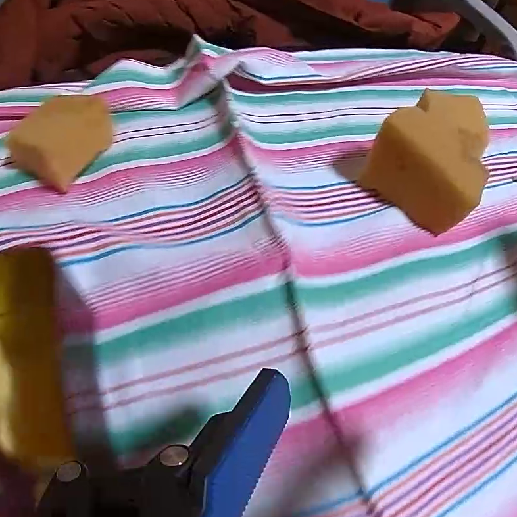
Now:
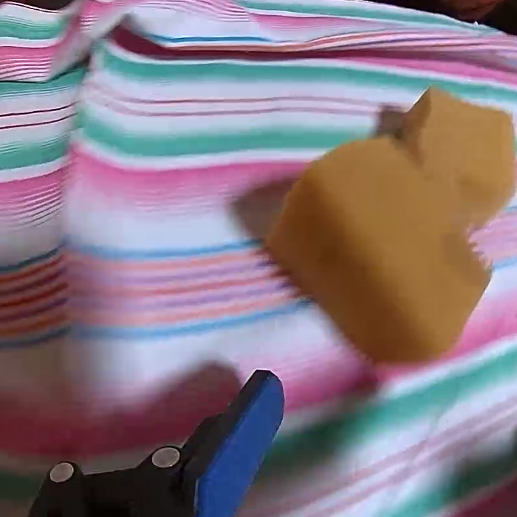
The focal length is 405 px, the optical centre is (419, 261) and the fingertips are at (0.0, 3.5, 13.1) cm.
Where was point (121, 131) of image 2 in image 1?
[253, 130]
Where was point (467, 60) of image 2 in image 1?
[439, 75]
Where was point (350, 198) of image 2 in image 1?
[409, 132]
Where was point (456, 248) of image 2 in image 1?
[467, 156]
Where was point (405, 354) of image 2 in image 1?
[450, 217]
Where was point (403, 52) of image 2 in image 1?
[401, 75]
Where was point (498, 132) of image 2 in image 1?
[473, 106]
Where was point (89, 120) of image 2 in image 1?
[238, 121]
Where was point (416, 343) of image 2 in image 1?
[457, 202]
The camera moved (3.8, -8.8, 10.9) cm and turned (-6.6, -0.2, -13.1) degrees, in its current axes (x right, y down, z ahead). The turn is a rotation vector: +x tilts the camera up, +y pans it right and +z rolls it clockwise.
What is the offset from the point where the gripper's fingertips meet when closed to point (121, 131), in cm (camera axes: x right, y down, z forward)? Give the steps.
In image 1: (253, 130)
Lens distortion: too large to triangulate
Estimated depth ≈ 13.1 cm
Right of the camera ≈ -12.7 cm
Down from the camera ≈ -5.5 cm
From the fingertips = (right, down, depth) - fingertips = (-12.7, -5.5, 13.1) - (0.0, 3.5, 13.1) = (-12.7, -9.0, 0.0) cm
Between the fingers? no
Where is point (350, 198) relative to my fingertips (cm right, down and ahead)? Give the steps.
In image 1: (409, 132)
Lens distortion: too large to triangulate
Estimated depth ≈ 12.5 cm
Right of the camera = (x - centre x) * depth / focal length = (350 - 419) * 12.5 / 405 = -2.1 cm
Down from the camera = (y - centre y) * depth / focal length = (198 - 261) * 12.5 / 405 = -1.9 cm
From the fingertips = (right, down, depth) - fingertips = (-2.1, -1.9, 12.5) - (0.0, 3.5, 13.1) = (-2.1, -5.4, -0.6) cm
Between the fingers? no
